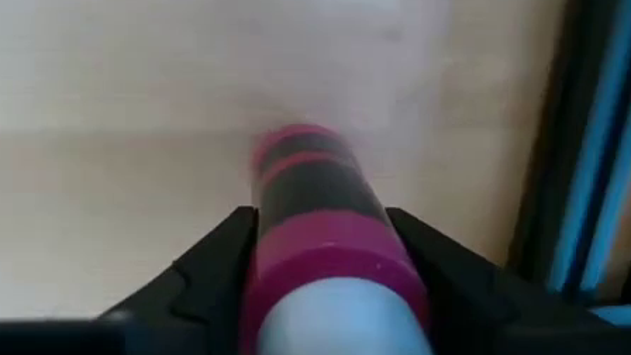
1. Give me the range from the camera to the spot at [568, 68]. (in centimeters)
15.0 centimeters.
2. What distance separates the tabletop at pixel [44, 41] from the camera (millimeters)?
118 millimeters.
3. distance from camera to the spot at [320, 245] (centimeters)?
7.0 centimeters.
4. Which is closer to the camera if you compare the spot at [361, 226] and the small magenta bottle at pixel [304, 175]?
The spot at [361, 226].
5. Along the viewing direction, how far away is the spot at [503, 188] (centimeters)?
16.8 centimeters.
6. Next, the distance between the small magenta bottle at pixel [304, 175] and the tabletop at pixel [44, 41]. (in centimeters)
8.3 centimeters.
